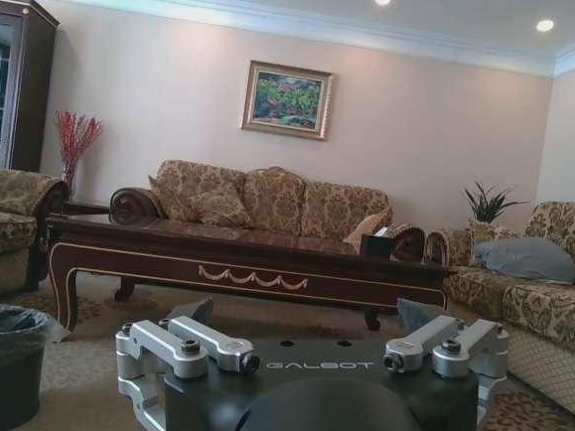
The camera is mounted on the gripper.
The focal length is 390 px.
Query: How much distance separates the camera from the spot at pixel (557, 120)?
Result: It's roughly 359.5 centimeters from the lens.
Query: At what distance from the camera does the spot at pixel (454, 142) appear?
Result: 367.5 centimeters from the camera.
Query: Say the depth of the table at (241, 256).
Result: The table at (241, 256) sits about 156.5 centimeters away.
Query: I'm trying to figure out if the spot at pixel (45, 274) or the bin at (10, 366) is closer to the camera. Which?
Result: That's the bin at (10, 366).
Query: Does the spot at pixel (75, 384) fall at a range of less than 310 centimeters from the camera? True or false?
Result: True.
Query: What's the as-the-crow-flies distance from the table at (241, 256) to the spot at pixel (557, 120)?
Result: About 354.8 centimeters, straight-line.
